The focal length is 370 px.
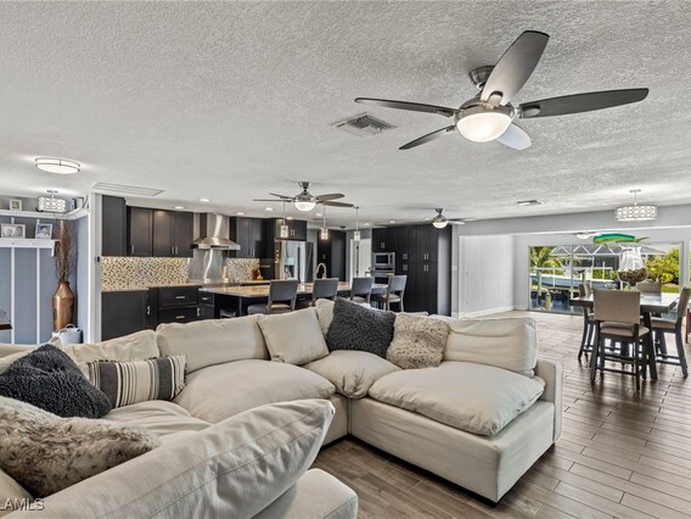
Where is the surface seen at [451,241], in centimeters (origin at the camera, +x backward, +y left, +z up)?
(-915, -261, 43)

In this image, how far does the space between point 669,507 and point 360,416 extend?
1766mm

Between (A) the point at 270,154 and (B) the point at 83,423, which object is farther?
(A) the point at 270,154

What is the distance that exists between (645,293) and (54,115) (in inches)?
295

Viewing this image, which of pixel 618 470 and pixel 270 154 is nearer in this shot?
pixel 618 470

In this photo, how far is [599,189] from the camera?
4.80 m

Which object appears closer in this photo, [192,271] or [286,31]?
[286,31]

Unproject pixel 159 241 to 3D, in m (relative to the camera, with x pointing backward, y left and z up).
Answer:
(-7.18, 3.54, 0.33)

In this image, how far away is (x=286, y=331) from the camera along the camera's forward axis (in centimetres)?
299

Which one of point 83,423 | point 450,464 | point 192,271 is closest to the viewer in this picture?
point 83,423

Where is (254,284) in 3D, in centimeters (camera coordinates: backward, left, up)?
(-749, 180, -50)

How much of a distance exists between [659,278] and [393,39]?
9.71 meters

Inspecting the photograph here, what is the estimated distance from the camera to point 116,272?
6882 millimetres

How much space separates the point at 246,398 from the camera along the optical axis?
2.13 meters

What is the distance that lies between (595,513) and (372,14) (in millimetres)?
2621

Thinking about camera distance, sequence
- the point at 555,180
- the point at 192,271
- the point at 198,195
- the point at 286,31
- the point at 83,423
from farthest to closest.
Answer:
1. the point at 192,271
2. the point at 198,195
3. the point at 555,180
4. the point at 286,31
5. the point at 83,423

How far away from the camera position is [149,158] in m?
3.56

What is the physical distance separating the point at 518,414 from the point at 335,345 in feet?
4.87

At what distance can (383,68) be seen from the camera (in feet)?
6.07

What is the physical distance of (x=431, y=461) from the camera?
2.20 metres

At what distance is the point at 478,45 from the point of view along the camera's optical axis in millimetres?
1655

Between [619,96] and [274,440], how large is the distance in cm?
195

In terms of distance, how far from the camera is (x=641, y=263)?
28.8 ft
